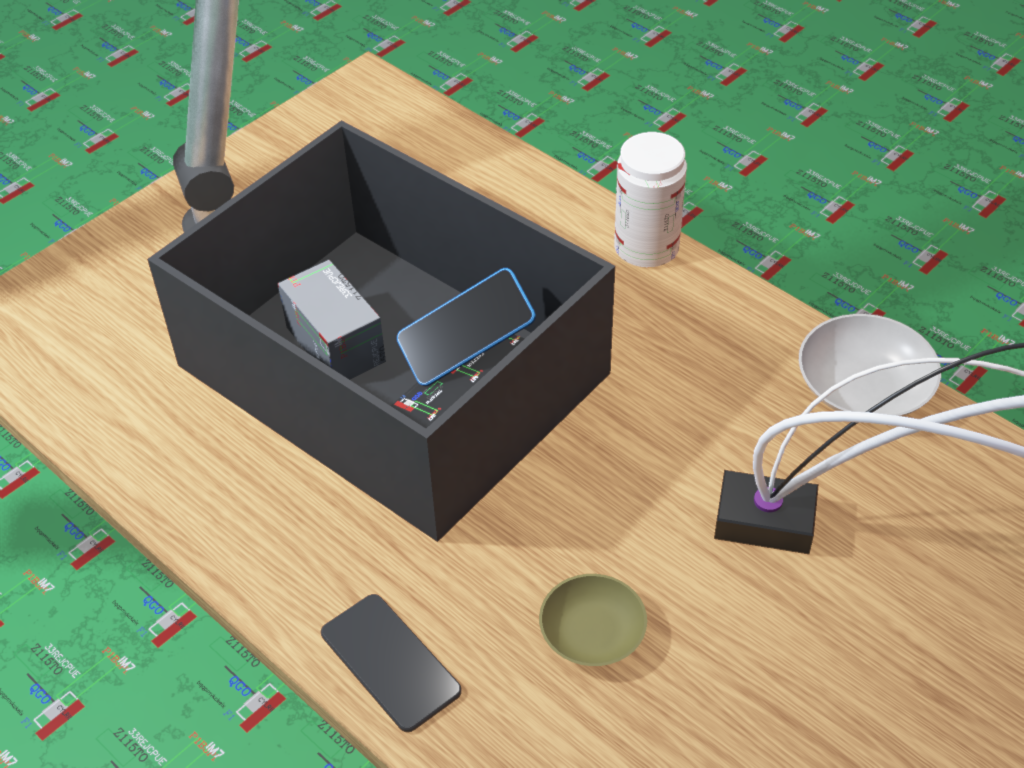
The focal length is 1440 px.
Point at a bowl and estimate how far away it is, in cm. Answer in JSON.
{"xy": [593, 619], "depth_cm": 142.6}
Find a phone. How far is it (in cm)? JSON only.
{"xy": [391, 662], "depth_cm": 139.4}
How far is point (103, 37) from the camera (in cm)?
331.5
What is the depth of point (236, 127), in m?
3.085
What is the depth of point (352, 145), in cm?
169.5
